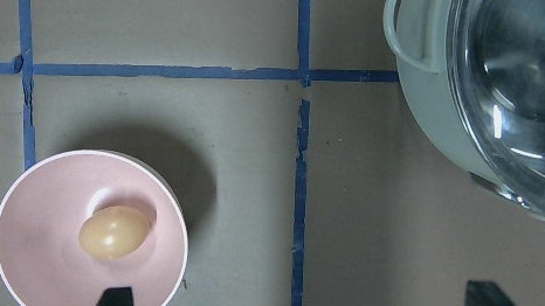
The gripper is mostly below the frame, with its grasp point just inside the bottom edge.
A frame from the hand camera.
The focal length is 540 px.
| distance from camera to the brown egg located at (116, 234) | 44.6 cm |
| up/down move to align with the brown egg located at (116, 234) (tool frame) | down 8.1 cm |
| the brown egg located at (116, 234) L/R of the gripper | left |
